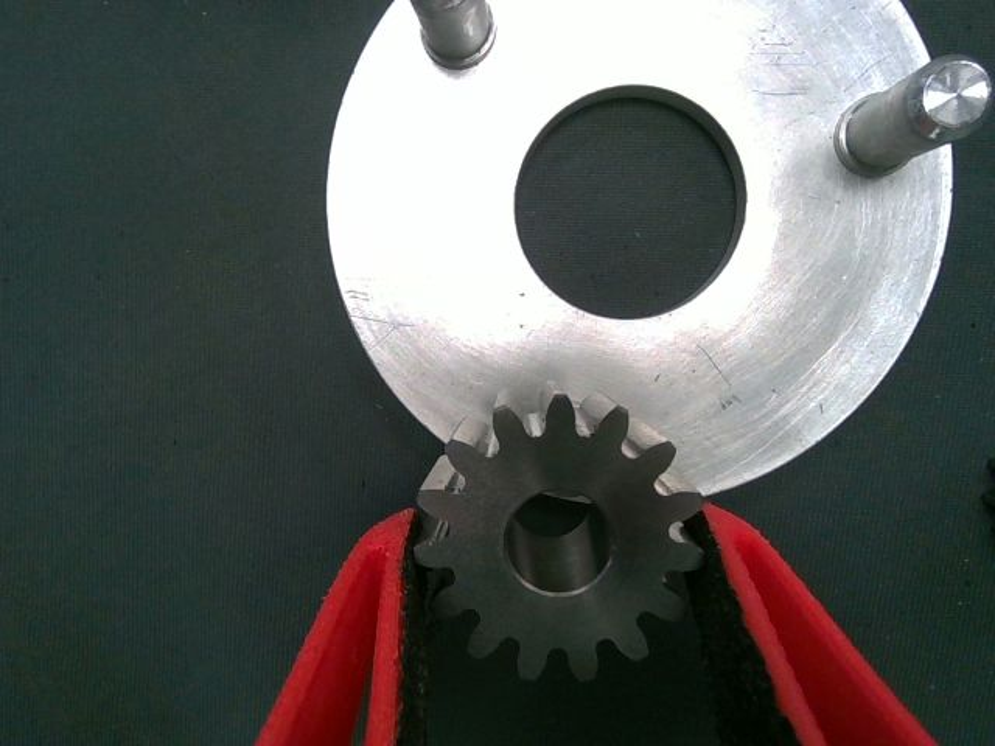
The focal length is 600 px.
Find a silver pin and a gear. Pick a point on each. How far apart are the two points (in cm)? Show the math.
Silver pin: at (930, 109), depth ≈ 10.3 cm
Gear: at (534, 490), depth ≈ 8.5 cm
Difference across the image ≈ 9.4 cm
Depth difference = 10.3 - 8.5 = 1.8 cm
Straight-line distance = sqrt(difference across the image^2 + depth difference^2) = sqrt(9.4^2 + 1.8^2) = 9.6 cm
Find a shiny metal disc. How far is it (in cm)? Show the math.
Location: (748, 372)
Opposite edges: (331, 247), (942, 247)
Size in the image = 942 - 331 = 611 px
Real size ≈ 13.7 cm
Distance = focal length * real size / size in the image = 600 * 13.7 / 611 = 13.5 cm
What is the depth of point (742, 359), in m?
0.136
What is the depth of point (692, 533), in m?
0.088
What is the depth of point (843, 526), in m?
0.143
